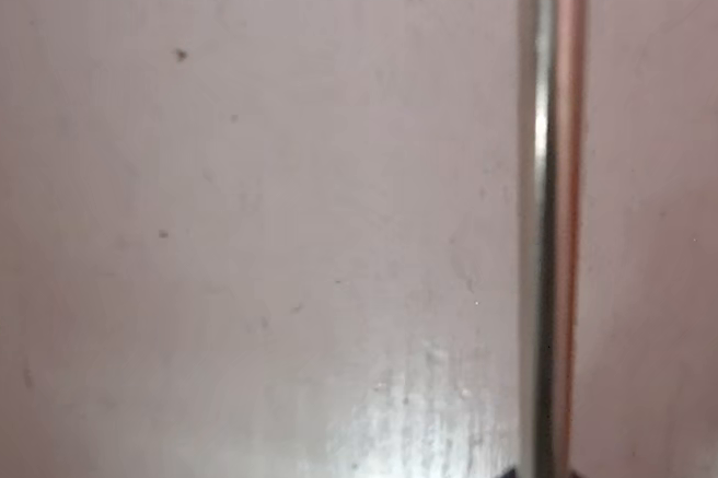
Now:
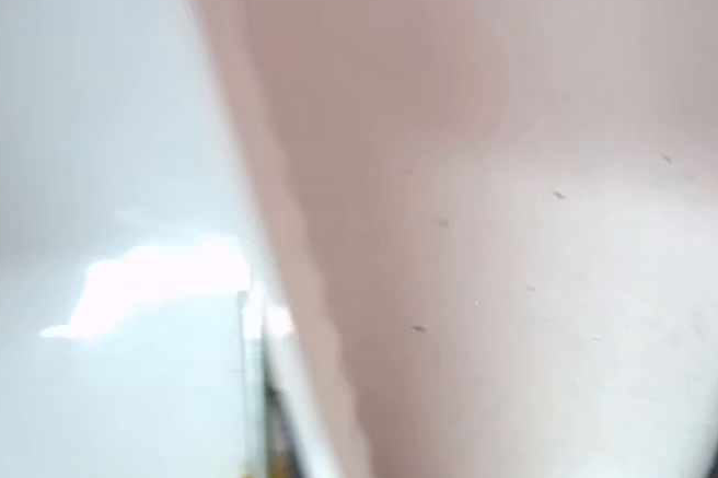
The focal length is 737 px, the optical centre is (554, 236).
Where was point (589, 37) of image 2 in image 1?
out of view
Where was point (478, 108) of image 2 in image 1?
out of view
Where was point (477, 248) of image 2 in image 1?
[58, 169]
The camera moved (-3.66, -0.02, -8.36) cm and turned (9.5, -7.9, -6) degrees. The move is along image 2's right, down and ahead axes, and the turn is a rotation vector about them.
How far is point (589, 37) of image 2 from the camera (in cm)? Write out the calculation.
Match in image 1: out of view, so can't triangulate
Depth ~ 19.2 cm
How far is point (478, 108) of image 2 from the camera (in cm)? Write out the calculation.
Match in image 1: out of view, so can't triangulate
Depth ~ 20.1 cm
